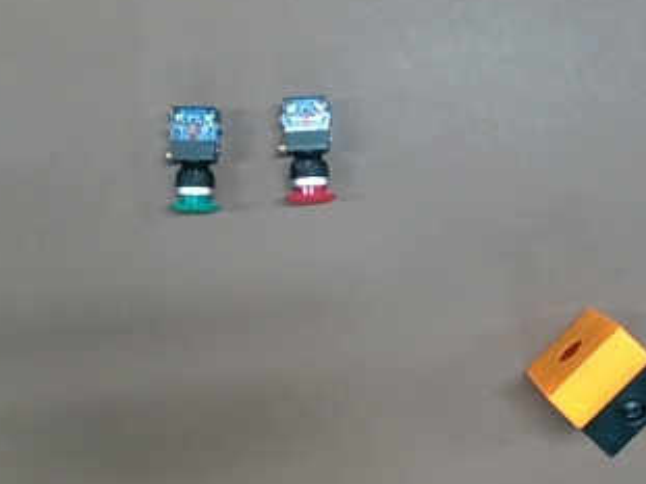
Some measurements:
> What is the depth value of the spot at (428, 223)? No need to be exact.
Approximately 629 millimetres
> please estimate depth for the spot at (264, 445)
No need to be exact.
Approximately 654 millimetres
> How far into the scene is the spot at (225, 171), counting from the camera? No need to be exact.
Approximately 631 millimetres
